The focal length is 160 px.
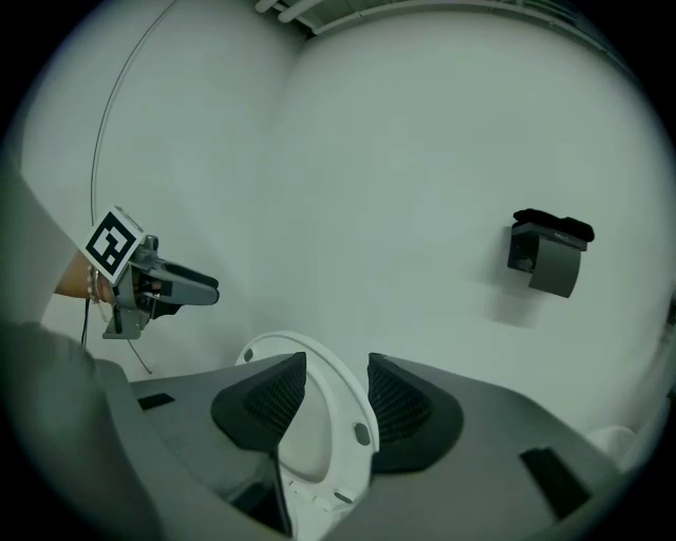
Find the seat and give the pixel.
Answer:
(300, 355)

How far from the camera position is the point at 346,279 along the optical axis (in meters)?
0.533

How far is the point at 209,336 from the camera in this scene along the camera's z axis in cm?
64.7

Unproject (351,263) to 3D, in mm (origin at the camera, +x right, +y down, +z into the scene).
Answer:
(44, -32, 522)

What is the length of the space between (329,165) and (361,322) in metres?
0.586

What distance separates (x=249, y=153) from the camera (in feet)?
2.154

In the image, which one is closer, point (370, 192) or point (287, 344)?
point (287, 344)

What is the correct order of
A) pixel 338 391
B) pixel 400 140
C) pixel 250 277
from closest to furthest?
pixel 338 391
pixel 400 140
pixel 250 277

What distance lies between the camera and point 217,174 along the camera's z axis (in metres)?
0.559

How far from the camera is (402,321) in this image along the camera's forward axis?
0.448 metres

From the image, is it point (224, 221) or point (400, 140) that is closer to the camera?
point (400, 140)

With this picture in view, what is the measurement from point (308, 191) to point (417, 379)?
0.665 metres

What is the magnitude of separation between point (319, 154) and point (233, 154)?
44.7cm

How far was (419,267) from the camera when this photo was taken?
41.8 cm

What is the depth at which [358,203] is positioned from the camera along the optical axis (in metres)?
0.493

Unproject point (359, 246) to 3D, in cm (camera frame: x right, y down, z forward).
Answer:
(7.0, -8.5, 50.3)

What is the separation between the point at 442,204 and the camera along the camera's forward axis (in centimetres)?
37.2

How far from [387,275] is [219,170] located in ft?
2.791
